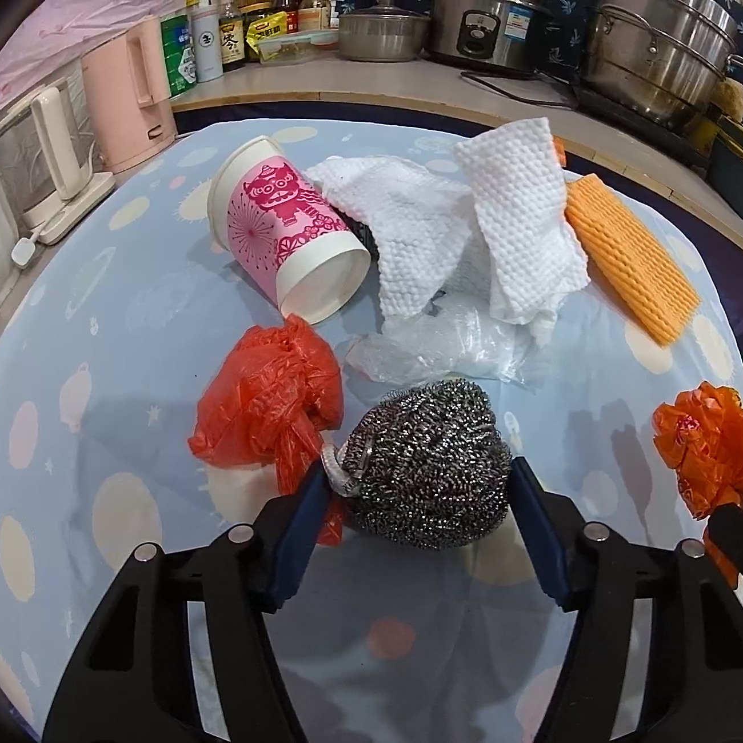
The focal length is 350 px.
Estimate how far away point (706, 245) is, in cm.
36.9
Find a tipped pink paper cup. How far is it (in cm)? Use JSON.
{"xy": [287, 228], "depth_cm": 13.4}
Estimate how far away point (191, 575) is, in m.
0.06
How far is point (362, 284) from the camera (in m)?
0.20
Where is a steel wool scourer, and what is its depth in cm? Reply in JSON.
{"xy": [424, 463], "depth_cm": 10.1}
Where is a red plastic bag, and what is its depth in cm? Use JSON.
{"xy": [267, 400], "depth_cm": 11.6}
